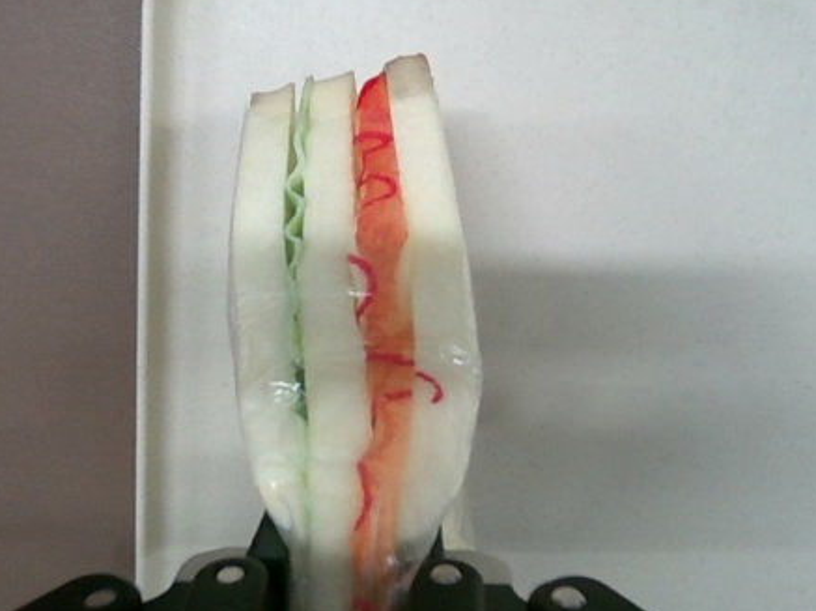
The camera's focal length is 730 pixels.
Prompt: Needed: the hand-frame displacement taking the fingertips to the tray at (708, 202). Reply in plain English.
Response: I can touch the tray at (708, 202) with my fingertips by moving 11.1 centimeters to the right, 6.6 centimeters up and 8.9 centimeters forward.

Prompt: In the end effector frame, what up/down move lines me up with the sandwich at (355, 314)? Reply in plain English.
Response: Aligning the fingers with the sandwich at (355, 314), as seen in the wrist camera, takes a vertical move of 5.2 centimeters up.

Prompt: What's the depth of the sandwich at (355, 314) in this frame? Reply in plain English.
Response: The sandwich at (355, 314) sits 12.9 centimeters from the camera.

